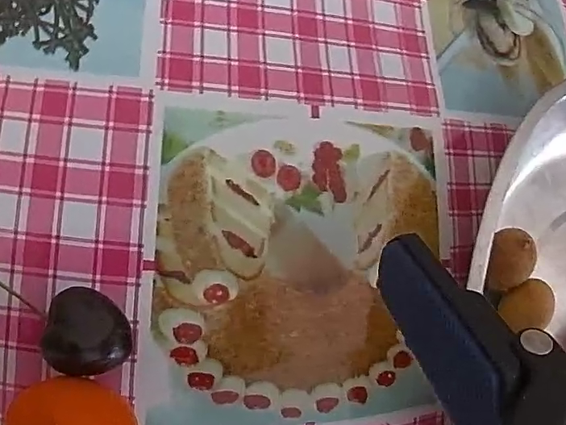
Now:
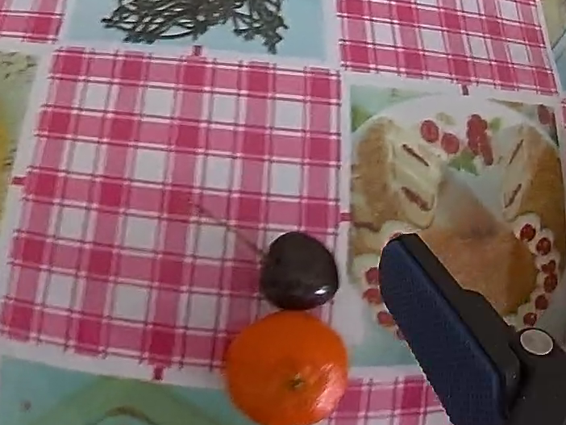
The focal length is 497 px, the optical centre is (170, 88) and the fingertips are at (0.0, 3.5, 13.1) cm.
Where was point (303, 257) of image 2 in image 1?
[86, 318]
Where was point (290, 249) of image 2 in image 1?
[73, 307]
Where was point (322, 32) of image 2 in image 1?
[138, 43]
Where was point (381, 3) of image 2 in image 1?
[218, 6]
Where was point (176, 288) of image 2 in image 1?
out of view
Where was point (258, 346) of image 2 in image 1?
[32, 415]
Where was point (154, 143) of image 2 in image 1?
out of view
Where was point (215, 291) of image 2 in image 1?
[2, 342]
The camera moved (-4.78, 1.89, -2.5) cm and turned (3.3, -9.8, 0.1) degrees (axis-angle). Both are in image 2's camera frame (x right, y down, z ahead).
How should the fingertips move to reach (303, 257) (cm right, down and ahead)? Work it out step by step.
In image 1: (86, 318)
Lens distortion: too large to triangulate
Estimated depth: about 15.7 cm
Right of the camera: about 4.5 cm
Down from the camera: about 5.7 cm
Offset = (right, down, depth) - fingertips = (4.5, 5.7, 15.7) - (0.0, 3.5, 13.1) = (4.5, 2.2, 2.6) cm
Between the fingers? no
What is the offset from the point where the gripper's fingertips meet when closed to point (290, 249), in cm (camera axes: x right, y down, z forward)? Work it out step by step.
In image 1: (73, 307)
Lens distortion: too large to triangulate
Estimated depth: about 15.9 cm
Right of the camera: about 4.1 cm
Down from the camera: about 5.5 cm
Offset = (right, down, depth) - fingertips = (4.1, 5.5, 15.9) - (0.0, 3.5, 13.1) = (4.1, 2.0, 2.8) cm
Between the fingers? no
